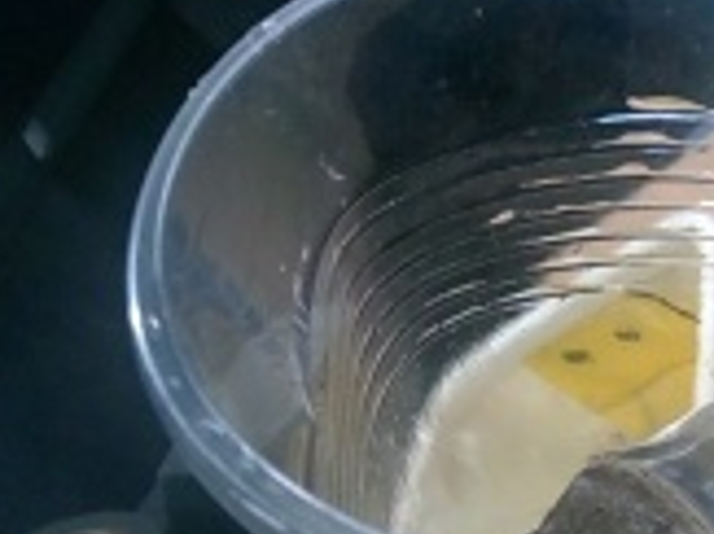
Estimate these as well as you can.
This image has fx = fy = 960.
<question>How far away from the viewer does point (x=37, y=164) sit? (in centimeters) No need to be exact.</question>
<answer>125 cm.</answer>
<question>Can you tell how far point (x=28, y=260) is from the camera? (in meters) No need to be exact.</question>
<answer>1.20 m.</answer>
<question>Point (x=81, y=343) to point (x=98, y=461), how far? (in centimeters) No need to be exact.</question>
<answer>14 cm.</answer>
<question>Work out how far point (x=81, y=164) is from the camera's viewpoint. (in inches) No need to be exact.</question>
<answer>50 in.</answer>
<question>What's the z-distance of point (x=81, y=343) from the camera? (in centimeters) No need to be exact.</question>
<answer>118 cm.</answer>
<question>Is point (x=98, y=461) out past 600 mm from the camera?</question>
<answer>Yes.</answer>
